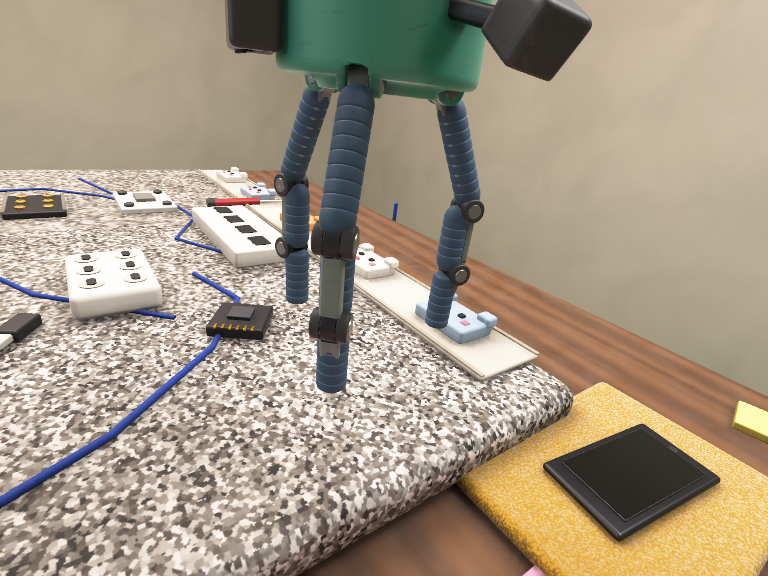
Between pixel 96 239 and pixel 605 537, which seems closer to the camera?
pixel 605 537

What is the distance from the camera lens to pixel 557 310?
0.753m

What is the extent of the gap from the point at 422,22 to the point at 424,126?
9.056 feet

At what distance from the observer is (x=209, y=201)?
2.996 ft

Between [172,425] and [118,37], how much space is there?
9.596 feet

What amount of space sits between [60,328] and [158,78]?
2.747 m

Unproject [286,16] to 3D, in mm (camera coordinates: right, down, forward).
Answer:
(-41, -114, 178)

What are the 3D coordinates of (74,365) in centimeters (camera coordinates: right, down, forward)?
(-29.2, 7.3, 40.3)

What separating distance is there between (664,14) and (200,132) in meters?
2.618

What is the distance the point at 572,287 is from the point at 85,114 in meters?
2.874

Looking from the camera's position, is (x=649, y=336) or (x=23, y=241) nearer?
(x=23, y=241)

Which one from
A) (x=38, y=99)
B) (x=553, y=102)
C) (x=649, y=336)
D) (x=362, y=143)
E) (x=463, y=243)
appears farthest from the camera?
(x=38, y=99)

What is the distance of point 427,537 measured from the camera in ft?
1.098

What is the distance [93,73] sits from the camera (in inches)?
95.94

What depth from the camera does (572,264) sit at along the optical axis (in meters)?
2.070

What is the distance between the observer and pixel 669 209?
5.570 ft

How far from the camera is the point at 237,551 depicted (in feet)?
0.860

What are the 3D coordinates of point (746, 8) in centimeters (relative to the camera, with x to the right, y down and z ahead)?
(120.7, -93.1, 142.2)

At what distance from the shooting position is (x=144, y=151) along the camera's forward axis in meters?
2.730

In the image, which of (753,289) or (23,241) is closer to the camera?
(23,241)

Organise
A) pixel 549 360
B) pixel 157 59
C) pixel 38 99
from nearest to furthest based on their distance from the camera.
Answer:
pixel 549 360 → pixel 38 99 → pixel 157 59

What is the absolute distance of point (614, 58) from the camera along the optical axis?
1774mm

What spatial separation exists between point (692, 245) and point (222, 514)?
1.917 m
